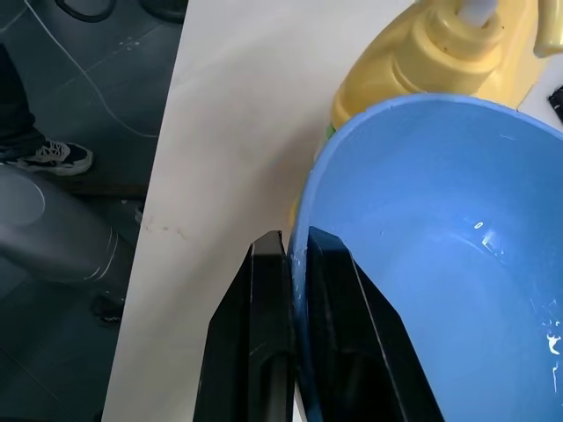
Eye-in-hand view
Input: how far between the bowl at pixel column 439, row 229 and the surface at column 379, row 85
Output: approx. 6.2 cm
